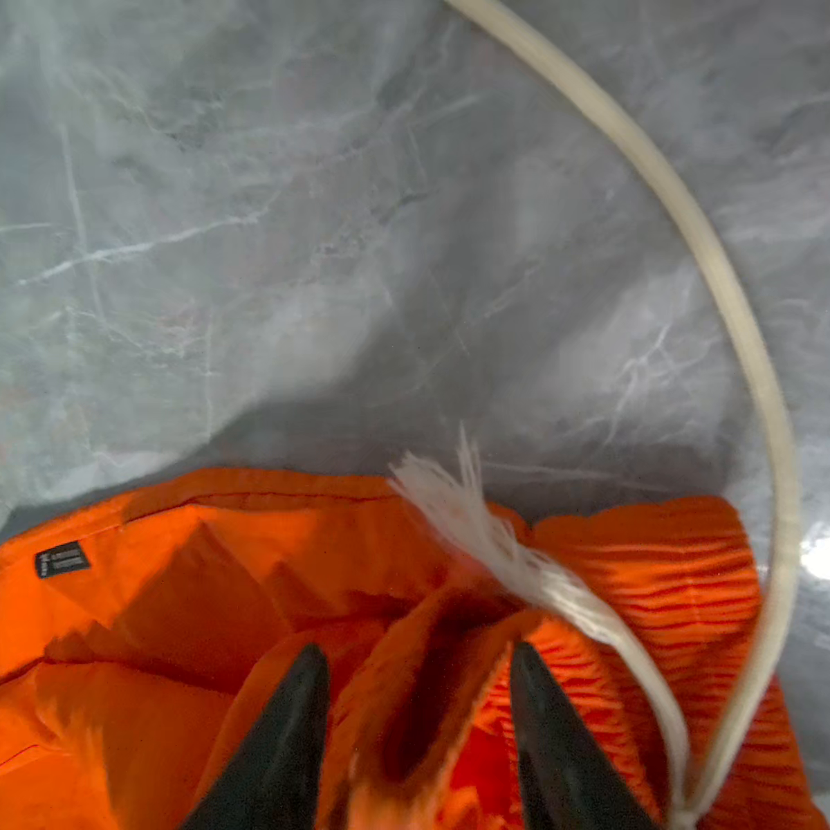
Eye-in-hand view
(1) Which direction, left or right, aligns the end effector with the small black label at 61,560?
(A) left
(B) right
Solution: A
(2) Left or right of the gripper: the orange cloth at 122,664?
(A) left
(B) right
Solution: A
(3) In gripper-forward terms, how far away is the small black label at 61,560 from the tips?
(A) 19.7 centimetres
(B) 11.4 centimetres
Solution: B
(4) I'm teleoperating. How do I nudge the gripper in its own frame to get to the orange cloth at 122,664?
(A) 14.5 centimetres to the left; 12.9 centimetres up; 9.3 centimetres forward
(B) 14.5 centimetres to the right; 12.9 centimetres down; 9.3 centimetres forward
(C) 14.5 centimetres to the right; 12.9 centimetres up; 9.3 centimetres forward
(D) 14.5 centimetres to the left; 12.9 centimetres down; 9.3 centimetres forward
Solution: D
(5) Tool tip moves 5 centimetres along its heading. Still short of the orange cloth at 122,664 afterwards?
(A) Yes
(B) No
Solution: A
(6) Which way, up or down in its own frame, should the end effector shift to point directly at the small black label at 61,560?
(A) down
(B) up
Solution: A
